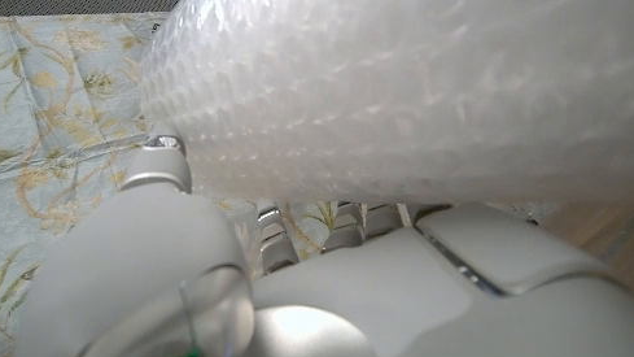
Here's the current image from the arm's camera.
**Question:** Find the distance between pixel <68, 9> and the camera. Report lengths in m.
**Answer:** 0.555 m.

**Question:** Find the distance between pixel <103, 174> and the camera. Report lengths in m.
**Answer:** 0.440 m.

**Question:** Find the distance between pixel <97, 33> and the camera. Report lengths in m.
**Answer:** 0.485 m.

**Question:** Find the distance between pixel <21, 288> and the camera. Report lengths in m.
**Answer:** 0.330 m.

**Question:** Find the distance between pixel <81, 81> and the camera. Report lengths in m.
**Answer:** 0.470 m.

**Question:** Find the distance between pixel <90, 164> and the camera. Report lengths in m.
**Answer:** 0.440 m.

